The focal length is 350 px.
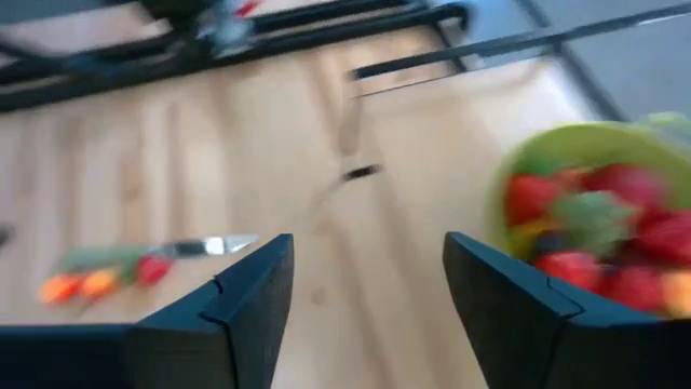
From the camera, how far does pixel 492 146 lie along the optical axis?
297 millimetres

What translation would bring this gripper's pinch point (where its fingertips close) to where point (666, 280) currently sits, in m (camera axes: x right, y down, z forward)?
(0.157, 0.027, 0.072)

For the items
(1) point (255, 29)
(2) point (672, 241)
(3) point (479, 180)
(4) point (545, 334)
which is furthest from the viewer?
(1) point (255, 29)

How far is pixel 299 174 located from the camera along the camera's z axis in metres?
0.45

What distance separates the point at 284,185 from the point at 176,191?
13.6 cm

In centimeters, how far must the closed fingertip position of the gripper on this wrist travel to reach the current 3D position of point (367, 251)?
30.4

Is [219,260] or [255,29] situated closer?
[219,260]

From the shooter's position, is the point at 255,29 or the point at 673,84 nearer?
the point at 255,29

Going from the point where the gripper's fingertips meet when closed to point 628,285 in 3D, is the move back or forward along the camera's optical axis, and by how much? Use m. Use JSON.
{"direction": "forward", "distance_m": 0.075}

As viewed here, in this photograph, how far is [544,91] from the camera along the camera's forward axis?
1.062 feet

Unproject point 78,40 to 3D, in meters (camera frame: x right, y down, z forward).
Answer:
(-0.421, -0.242, 0.554)

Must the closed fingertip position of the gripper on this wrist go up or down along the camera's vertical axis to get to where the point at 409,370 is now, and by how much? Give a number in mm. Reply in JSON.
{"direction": "down", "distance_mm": 160}

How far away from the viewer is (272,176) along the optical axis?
0.45 metres

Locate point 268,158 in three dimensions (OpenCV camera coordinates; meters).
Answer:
(-0.098, -0.046, 0.461)

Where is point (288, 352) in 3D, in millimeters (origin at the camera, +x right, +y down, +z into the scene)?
(-56, 164, 362)

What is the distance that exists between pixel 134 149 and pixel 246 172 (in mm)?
159

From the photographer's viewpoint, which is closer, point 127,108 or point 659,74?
point 127,108

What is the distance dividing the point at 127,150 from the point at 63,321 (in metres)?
0.22

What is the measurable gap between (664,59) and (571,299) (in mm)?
2303

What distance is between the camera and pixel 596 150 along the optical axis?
23.0cm

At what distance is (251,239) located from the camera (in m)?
0.41

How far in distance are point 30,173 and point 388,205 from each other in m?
0.46

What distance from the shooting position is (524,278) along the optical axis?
0.251ft

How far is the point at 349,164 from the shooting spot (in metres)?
0.46

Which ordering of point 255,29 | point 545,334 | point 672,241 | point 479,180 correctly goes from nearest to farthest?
point 545,334
point 672,241
point 479,180
point 255,29

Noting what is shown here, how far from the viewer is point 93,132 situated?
0.48 meters

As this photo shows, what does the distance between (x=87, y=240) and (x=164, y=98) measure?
217mm
